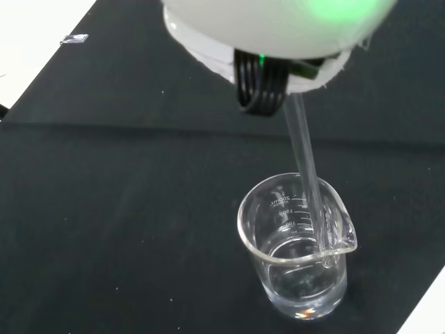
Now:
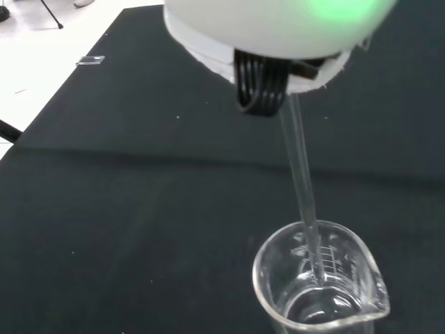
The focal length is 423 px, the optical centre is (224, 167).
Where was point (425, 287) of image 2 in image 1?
[393, 237]
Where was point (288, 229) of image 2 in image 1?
[270, 181]
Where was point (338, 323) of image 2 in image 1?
[312, 256]
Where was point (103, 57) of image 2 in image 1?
[87, 35]
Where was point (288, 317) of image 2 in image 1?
[269, 266]
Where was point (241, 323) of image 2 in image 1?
[227, 274]
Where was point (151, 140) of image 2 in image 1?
[138, 114]
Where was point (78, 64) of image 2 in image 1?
[62, 42]
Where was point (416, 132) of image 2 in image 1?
[387, 102]
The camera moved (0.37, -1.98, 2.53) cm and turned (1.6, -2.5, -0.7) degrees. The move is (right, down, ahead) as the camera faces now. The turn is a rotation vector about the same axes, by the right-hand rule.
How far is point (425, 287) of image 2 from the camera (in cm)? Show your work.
Same point in image 1: (393, 237)
Lens distortion: small
Without the rotation = (393, 237) rotated by (-1.6, 2.5, 0.7) degrees = (415, 253)
Disparity in y = 253 - 287 = -34 px
Pixels from centre = 253 - 167 = 86 px
Depth = (focal length × move down - pixels from centre × move ahead) / disparity = (423 × (-1.98) - 86 × 2.53) / (-34) = (-837.54 - 217.58) / (-34) = -1055.12 / (-34) = 31.0 cm
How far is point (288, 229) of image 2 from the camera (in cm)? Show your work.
Same point in image 1: (270, 181)
Lens distortion: small
Without the rotation = (270, 181) rotated by (-1.6, 2.5, 0.7) degrees = (289, 194)
Disparity in y = 194 - 229 = -35 px
Pixels from centre = 194 - 167 = 27 px
Depth = (focal length × move down - pixels from centre × move ahead) / disparity = (423 × (-1.98) - 27 × 2.53) / (-35) = (-837.54 - 68.31) / (-35) = -905.85 / (-35) = 25.9 cm
